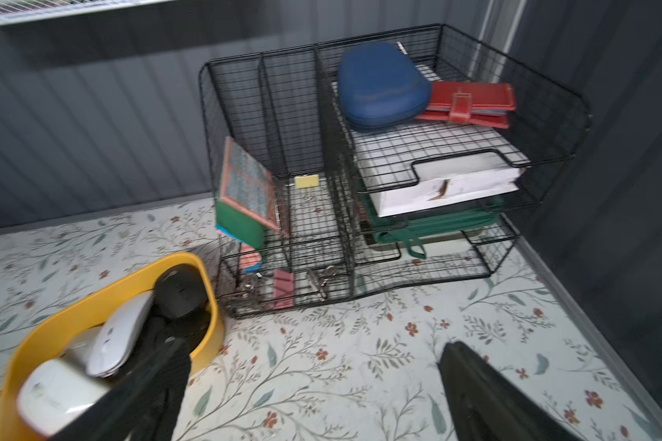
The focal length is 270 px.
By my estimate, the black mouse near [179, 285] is 40 cm from the camera.
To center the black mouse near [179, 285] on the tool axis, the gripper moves 21 cm left and 20 cm down.
